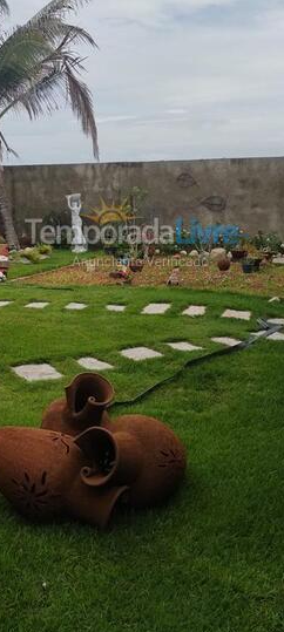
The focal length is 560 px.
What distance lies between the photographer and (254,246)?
1050 centimetres

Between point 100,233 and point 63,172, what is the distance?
5.50 feet

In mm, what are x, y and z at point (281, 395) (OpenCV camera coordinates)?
(844, 482, 3415)

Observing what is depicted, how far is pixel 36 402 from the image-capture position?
132 inches

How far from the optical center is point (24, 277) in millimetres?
8532

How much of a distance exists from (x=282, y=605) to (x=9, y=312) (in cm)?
448

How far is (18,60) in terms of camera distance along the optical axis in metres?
10.3

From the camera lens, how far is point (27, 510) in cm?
214

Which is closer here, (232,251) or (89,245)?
(232,251)

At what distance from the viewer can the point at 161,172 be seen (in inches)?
446

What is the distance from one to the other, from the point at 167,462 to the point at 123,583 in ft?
1.75

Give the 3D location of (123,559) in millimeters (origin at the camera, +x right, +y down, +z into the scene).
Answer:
(-63, 838, 1960)

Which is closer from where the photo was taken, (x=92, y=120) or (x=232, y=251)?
(x=232, y=251)

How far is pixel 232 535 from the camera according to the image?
2.09m

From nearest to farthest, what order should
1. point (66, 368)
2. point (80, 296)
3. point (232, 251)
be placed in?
point (66, 368) < point (80, 296) < point (232, 251)

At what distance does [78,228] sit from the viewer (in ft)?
37.2

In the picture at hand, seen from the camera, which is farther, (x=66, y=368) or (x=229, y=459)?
(x=66, y=368)

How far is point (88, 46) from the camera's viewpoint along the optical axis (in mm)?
11026

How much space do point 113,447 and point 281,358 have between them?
2384 mm

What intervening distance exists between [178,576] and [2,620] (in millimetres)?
566

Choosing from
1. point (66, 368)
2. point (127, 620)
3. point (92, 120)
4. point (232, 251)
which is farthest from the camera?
point (92, 120)

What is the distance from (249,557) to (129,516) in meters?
0.49

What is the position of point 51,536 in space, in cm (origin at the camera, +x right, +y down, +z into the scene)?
(-33, 81, 208)
